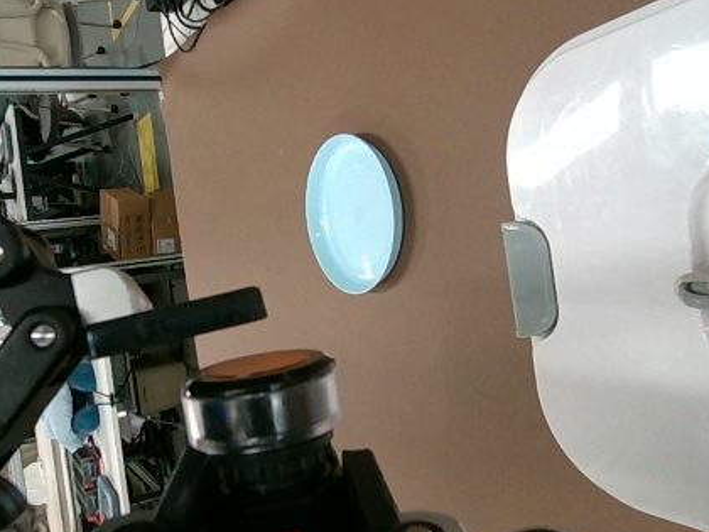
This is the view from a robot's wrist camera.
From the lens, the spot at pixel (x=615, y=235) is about 32 centimeters away.
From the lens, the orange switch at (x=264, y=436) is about 13 centimeters away.
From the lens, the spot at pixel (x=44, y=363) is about 13 centimeters away.
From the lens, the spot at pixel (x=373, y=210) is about 74 centimeters away.
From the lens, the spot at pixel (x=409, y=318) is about 72 centimeters away.
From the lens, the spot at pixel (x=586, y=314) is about 34 centimeters away.
